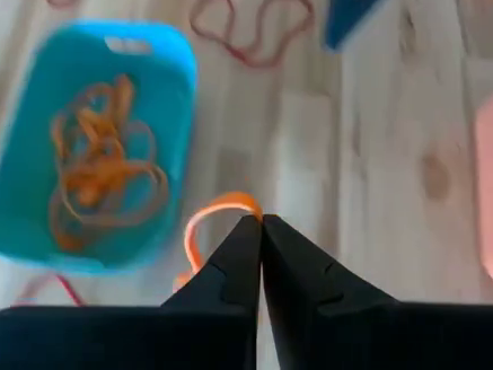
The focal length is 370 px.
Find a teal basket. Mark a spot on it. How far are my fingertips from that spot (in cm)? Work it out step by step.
Where the fingertips would meet: pixel (263, 233), depth ≈ 11.0 cm
Teal basket: pixel (77, 61), depth ≈ 25.5 cm
Forward = object depth − fingertip depth = 25.5 − 11.0 = 14.5 cm
Right of the fingertips ≈ -11.7 cm
Down from the fingertips ≈ -9.5 cm
Distance = √(forward² + right² + down²) = √(14.5² + (-11.7)² + (-9.5)²) = 20.9 cm
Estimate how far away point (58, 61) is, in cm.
24.3
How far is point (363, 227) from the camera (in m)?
0.244
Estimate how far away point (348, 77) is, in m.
0.280
